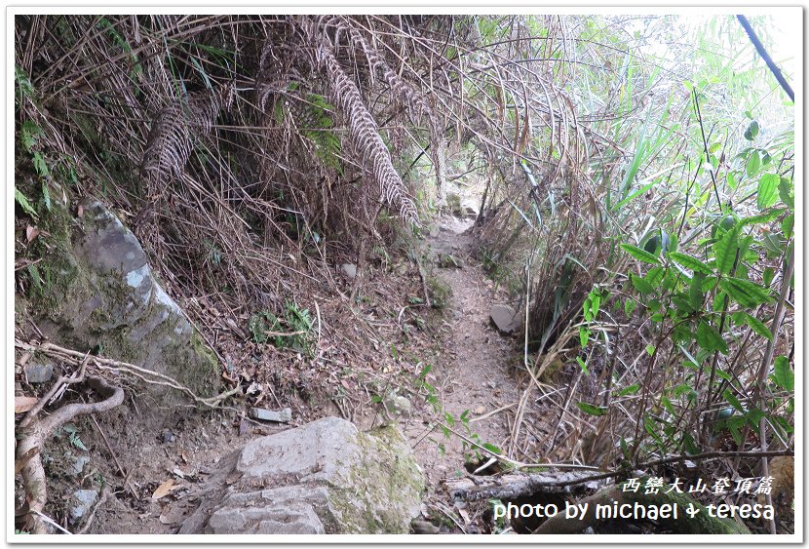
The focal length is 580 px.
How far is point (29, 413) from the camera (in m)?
1.162
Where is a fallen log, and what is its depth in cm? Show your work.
Location: (520, 485)
Opposite edges: (447, 490), (605, 481)
Size in the image = √((605 - 447)² + (490 - 481)²) = 158 px
Real size ≈ 35.7 cm
Distance = focal length × real size / size in the image = 580 × 35.7 / 158 = 131.1 cm
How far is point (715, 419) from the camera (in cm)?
114.2
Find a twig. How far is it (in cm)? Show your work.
Location: (541, 479)
Opposite edges: (465, 493), (789, 450)
Size in the image = √((789 - 465)² + (493 - 450)²) = 327 px
Real size ≈ 74.0 cm
Distance = focal length × real size / size in the image = 580 × 74.0 / 327 = 131.3 cm
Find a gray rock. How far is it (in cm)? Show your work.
Location: (314, 484)
Opposite edges: (201, 499), (421, 472)
Size in the image = √((421 - 201)² + (499 - 472)²) = 222 px
Real size ≈ 49.1 cm
Distance = focal length × real size / size in the image = 580 × 49.1 / 222 = 128.3 cm
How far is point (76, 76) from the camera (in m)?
1.448
